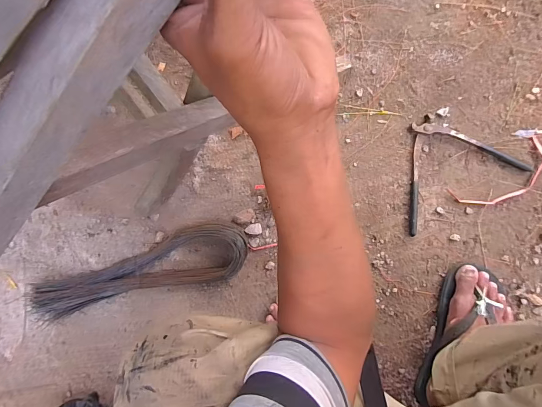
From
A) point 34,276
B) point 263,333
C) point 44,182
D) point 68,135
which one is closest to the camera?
point 68,135

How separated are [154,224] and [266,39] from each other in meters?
0.570

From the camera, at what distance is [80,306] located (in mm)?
640

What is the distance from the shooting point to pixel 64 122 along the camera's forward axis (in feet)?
0.542

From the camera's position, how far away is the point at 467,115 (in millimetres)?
605

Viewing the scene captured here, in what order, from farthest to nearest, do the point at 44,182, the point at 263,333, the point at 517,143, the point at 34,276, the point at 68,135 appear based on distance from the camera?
the point at 34,276 > the point at 517,143 > the point at 263,333 > the point at 44,182 > the point at 68,135

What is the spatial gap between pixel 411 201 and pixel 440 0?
0.377 meters

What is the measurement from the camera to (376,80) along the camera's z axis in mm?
619

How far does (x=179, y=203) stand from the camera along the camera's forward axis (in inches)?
25.32

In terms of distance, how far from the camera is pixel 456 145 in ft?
1.981

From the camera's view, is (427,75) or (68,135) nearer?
(68,135)

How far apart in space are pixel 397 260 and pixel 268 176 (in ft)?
1.567

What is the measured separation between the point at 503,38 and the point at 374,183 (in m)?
0.350

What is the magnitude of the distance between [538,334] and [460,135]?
336mm

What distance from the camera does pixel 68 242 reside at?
65.6 centimetres

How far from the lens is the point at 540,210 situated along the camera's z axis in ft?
1.941

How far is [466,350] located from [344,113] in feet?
1.463

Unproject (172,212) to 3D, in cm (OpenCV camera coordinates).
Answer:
(-19.8, 1.9, 64.5)

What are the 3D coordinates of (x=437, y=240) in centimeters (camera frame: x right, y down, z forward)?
(31.1, 7.0, 60.8)

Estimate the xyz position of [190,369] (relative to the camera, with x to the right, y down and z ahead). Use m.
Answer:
(-0.066, 0.136, 0.262)

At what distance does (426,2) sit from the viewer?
2.004 feet

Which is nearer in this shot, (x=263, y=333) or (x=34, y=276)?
(x=263, y=333)

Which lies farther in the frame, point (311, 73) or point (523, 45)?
point (523, 45)
